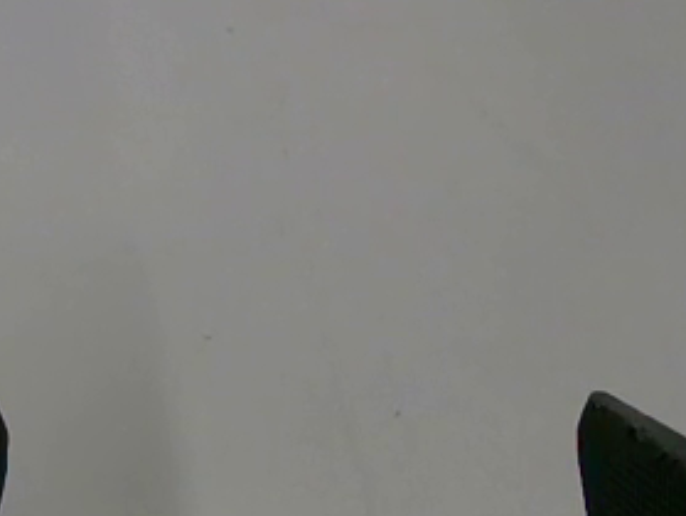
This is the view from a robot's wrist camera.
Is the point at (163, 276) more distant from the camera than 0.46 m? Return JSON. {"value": false}
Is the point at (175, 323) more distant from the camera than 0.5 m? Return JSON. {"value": false}
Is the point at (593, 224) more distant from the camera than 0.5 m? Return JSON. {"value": false}
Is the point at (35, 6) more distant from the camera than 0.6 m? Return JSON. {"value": false}
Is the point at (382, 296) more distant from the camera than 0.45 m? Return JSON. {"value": false}
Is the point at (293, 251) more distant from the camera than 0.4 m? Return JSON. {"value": false}
